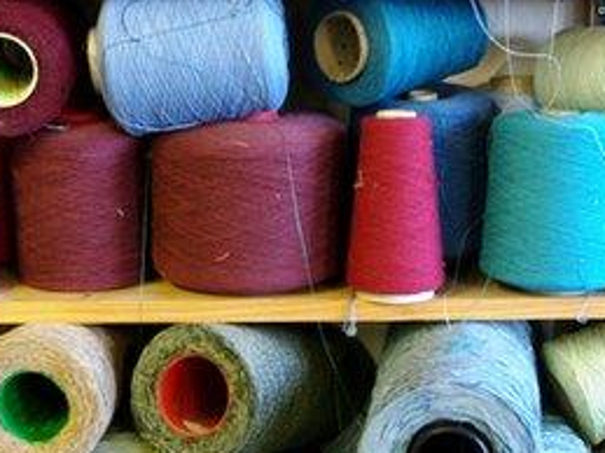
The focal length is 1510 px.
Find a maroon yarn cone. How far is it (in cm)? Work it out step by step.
Position in the image: (251, 204)
Opposite edges: (153, 244), (342, 171)
Apparent size = √((342 − 153)² + (244 − 171)²) = 203 px
Real size ≈ 15.5 cm
Distance = focal length × real size / apparent size = 1510 × 15.5 / 203 = 115.3 cm
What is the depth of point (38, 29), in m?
1.125
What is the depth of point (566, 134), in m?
1.136
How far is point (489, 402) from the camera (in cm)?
107.2
